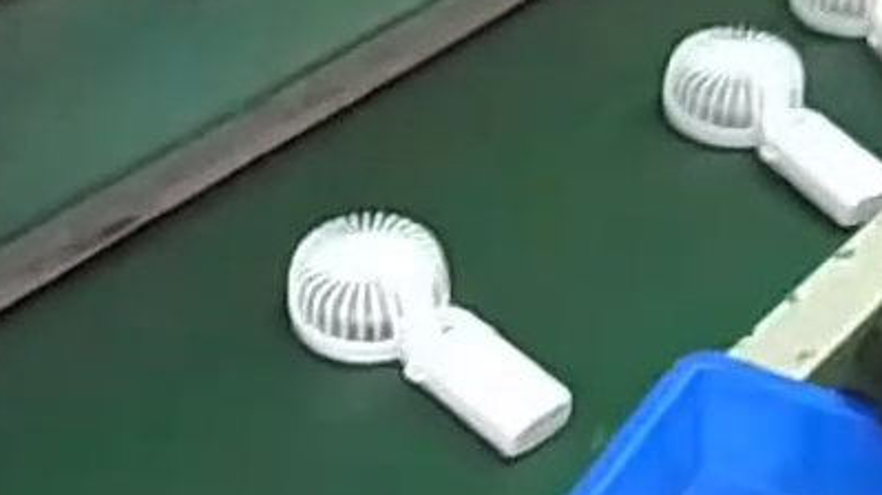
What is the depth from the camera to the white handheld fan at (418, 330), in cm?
74.6
